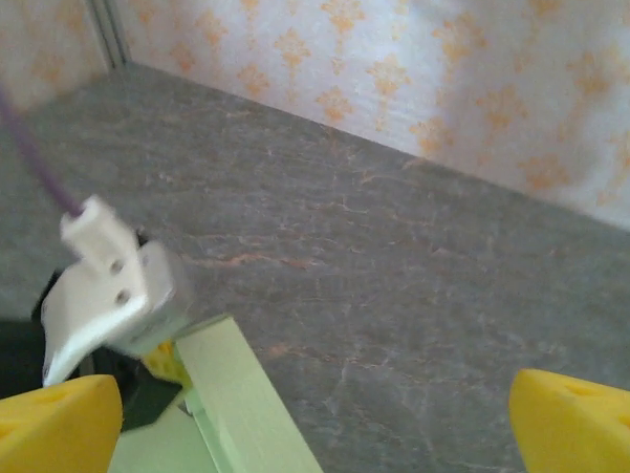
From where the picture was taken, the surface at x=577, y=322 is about 39.3 centimeters away.
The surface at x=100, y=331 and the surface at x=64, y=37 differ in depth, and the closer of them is the surface at x=100, y=331.
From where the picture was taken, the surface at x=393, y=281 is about 41.8 centimeters away.
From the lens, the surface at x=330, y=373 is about 34.8 centimeters away.
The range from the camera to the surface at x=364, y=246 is 44.9 centimeters.
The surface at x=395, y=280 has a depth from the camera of 42.0 centimeters.
